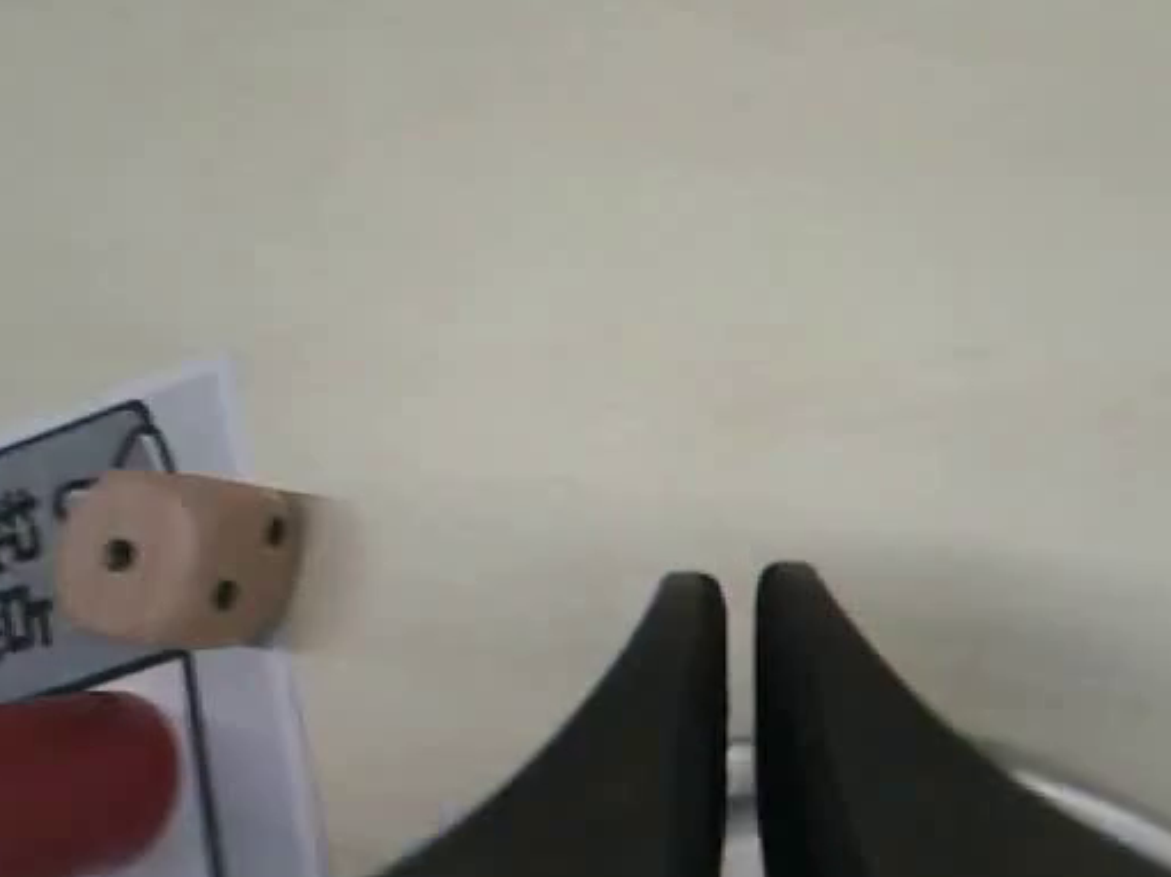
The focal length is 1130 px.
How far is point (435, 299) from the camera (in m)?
0.23
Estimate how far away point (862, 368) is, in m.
0.21
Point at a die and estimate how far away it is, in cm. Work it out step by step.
Position in the image: (173, 561)
Edges: (167, 647), (188, 476)
Size in pixels = sqrt((188 - 167)**2 + (647 - 476)**2) = 172 px
True size ~ 2.9 cm
Depth = focal length * true size / size in pixels = 1130 * 2.9 / 172 = 19.1 cm
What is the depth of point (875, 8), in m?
0.22
